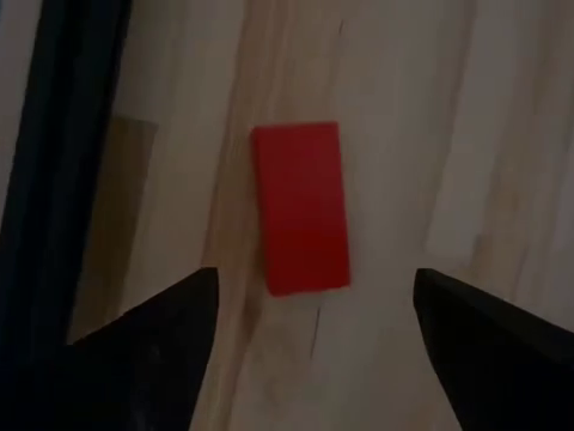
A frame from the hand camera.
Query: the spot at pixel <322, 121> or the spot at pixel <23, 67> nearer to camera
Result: spot at pixel <23, 67>
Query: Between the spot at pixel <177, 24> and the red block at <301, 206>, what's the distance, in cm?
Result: 8.0
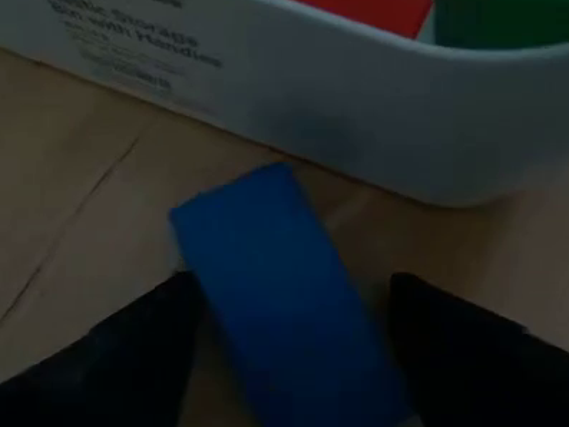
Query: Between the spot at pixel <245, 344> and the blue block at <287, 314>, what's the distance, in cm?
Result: 1.0
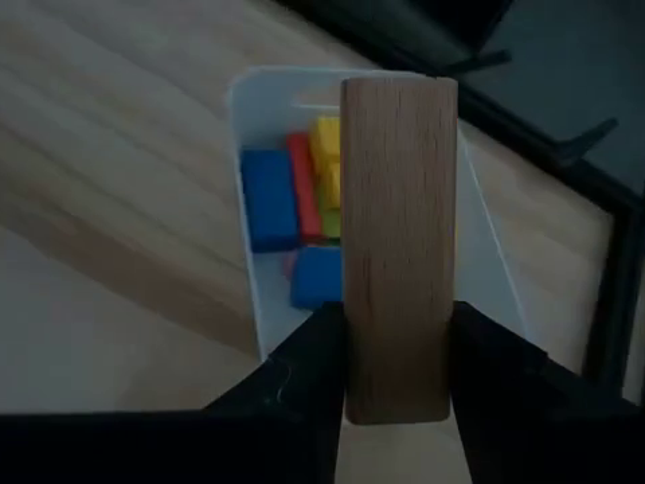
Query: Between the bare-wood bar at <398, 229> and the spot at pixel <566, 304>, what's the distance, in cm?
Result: 31.5
